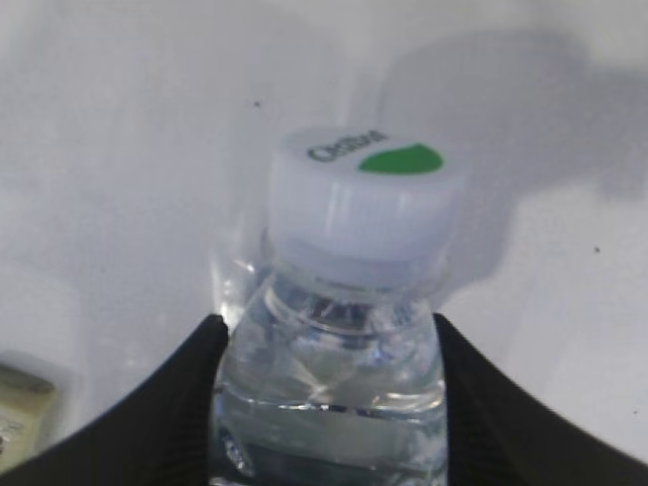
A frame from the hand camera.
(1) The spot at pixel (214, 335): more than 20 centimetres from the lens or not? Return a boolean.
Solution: False
